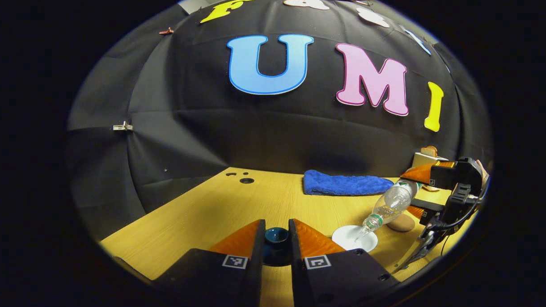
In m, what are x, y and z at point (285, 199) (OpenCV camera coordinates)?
(0.039, 0.158, 0.411)

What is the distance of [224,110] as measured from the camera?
52.1 centimetres

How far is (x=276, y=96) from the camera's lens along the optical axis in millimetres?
479

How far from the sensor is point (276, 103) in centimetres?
49.3

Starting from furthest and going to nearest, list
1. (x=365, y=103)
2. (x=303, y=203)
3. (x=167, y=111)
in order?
1. (x=167, y=111)
2. (x=365, y=103)
3. (x=303, y=203)

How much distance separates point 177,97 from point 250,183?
0.542m

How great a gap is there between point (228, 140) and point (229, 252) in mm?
561

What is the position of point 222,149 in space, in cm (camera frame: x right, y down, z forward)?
(-23.4, -1.9, 62.1)

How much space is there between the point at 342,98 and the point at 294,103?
18.5 centimetres

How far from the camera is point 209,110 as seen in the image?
1.706 ft

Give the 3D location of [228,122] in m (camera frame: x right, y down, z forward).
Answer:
(-0.181, -0.143, 0.546)

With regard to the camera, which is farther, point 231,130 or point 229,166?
point 229,166

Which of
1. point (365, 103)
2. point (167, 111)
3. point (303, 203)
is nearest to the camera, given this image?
point (303, 203)

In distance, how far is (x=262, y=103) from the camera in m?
0.498

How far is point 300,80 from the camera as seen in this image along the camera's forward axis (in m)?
0.440

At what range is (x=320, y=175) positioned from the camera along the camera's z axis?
0.560 metres

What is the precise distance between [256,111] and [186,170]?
0.471m

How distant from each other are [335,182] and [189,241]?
526 mm

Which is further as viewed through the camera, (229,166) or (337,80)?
(229,166)

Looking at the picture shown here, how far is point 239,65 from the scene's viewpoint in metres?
0.427

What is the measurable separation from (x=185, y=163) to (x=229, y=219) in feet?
1.530

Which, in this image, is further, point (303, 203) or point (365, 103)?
point (365, 103)

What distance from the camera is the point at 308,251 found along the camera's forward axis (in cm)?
7.6
